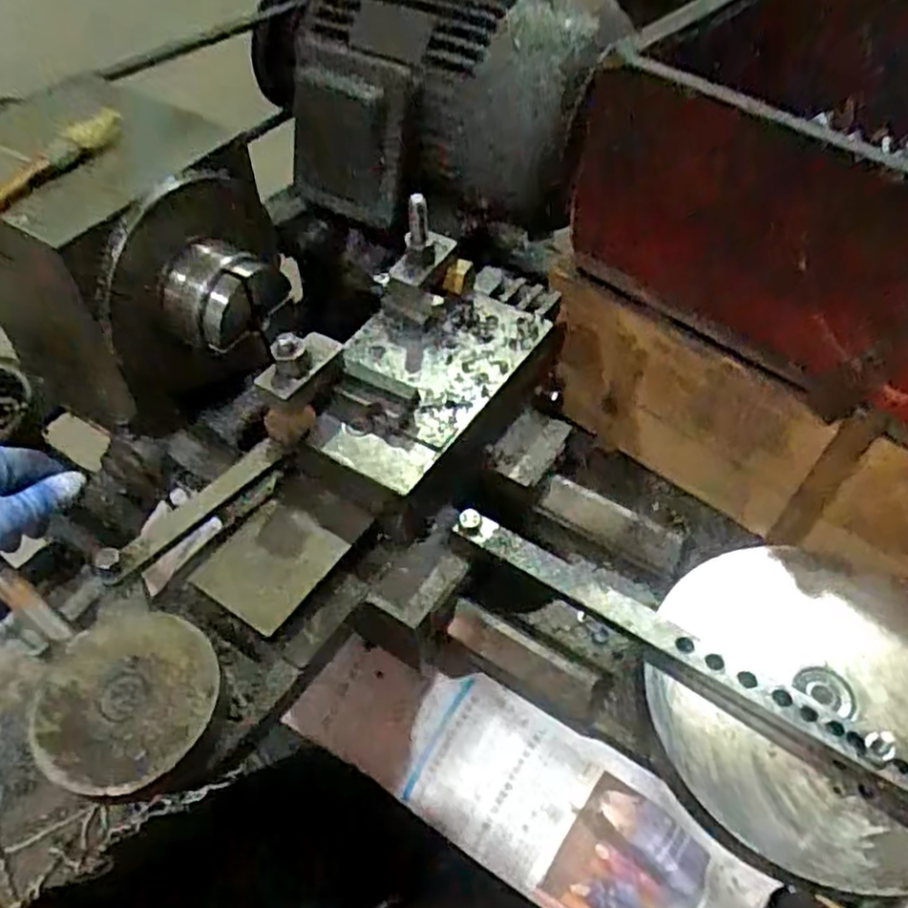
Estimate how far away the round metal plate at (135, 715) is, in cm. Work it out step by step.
Edge pixels: (30, 704), (218, 704)
Actual size ≈ 10.0 cm
Size in the image = 218 − 30 = 188 px
Focal length ≈ 730 px
Depth = focal length × actual size / size in the image = 730 × 10.0 / 188 = 38.8 cm
